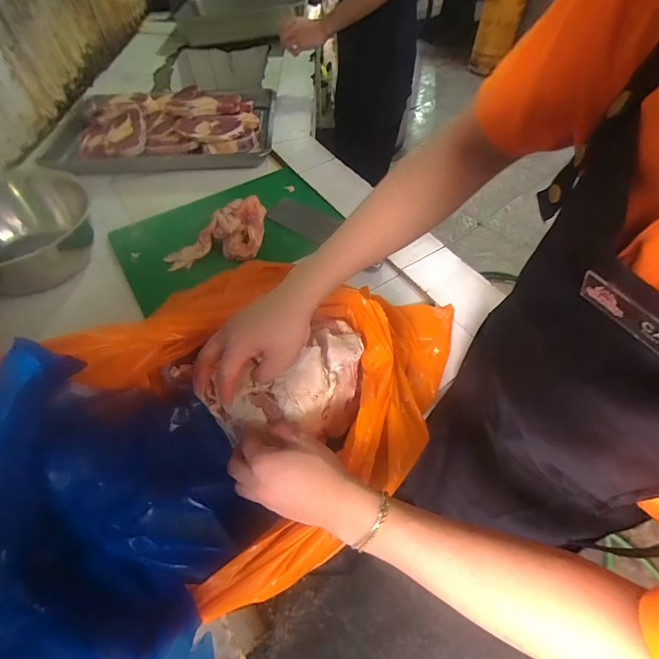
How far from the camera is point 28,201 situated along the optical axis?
76.9 centimetres

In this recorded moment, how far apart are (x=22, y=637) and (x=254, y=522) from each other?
19.2cm

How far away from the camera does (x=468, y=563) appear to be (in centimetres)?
27.9

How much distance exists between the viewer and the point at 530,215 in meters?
1.98

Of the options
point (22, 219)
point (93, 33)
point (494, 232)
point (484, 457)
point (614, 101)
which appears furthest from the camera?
point (494, 232)

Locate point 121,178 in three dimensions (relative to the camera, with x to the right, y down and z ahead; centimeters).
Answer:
(-56.6, -41.2, 97.7)

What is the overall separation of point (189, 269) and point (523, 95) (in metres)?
0.64

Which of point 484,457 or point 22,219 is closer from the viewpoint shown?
point 484,457

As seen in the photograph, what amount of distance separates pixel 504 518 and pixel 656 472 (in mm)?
338

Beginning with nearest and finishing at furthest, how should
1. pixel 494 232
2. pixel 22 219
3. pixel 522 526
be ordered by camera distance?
pixel 522 526, pixel 22 219, pixel 494 232

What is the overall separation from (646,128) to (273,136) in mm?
975

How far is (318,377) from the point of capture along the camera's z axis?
1.395 feet

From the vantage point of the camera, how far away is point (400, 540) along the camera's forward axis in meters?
0.30

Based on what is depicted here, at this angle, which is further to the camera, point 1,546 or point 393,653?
point 393,653

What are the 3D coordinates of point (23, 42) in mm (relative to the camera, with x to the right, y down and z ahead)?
(-923, -867, 1083)

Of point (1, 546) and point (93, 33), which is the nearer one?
point (1, 546)

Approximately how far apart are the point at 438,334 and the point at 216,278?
379 mm

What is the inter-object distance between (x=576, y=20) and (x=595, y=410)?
257 mm

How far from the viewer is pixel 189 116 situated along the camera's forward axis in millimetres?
1003

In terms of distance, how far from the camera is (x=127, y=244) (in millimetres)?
812

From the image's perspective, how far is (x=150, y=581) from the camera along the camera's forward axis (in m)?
0.37

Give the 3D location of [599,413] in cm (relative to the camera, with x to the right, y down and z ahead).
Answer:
(17.4, 5.4, 23.1)

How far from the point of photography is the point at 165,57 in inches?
62.25
